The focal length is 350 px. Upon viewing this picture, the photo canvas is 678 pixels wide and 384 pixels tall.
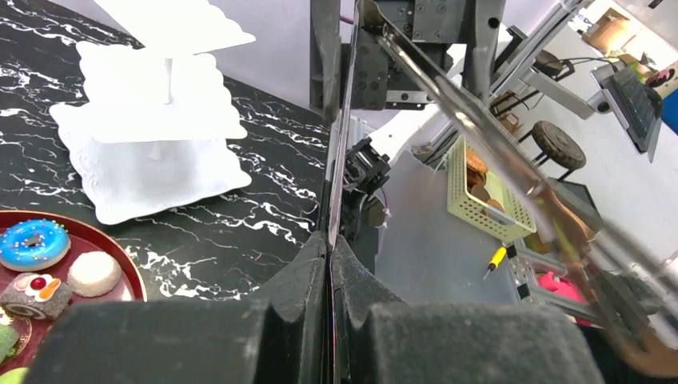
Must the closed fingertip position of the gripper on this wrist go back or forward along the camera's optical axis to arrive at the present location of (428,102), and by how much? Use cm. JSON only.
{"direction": "forward", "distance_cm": 13.0}

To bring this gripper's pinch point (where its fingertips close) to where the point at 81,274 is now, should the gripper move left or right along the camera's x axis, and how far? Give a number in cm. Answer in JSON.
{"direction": "left", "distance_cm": 30.4}

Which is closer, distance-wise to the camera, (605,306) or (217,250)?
(605,306)

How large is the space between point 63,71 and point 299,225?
0.51m

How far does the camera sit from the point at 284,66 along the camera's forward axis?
0.81 meters

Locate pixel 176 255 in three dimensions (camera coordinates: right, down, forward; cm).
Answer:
(-23.3, 9.0, 51.3)

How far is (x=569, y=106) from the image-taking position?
2.611 ft

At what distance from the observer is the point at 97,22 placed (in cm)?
73.7

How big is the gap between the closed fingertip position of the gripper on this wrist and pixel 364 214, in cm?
57.7

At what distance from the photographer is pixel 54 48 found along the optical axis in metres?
0.65

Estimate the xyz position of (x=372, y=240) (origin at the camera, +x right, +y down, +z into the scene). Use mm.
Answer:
(80, 90, 699)

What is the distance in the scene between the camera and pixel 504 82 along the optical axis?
0.78 metres

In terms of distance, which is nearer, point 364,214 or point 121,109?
point 121,109

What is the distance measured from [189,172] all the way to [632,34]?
285.1 centimetres

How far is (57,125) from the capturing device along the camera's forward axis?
1.824 feet

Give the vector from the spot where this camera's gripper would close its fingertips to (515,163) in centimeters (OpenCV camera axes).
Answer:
(9.0, -3.3, 1.5)

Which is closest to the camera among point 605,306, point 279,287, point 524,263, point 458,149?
point 279,287

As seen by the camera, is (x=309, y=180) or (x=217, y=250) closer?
(x=217, y=250)

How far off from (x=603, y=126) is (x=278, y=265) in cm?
268.1

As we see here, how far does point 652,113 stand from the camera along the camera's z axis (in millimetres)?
679

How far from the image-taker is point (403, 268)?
0.69 m

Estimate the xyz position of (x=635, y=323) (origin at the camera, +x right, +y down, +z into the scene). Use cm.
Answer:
(11.0, 4.7, 12.4)

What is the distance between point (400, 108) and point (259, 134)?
1.667 feet

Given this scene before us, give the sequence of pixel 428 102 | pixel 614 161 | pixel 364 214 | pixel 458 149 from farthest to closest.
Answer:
pixel 614 161 → pixel 458 149 → pixel 364 214 → pixel 428 102

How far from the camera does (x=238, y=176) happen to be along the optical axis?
0.63 meters

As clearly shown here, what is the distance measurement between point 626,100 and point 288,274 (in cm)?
77.9

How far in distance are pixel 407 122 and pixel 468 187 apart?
0.40 m
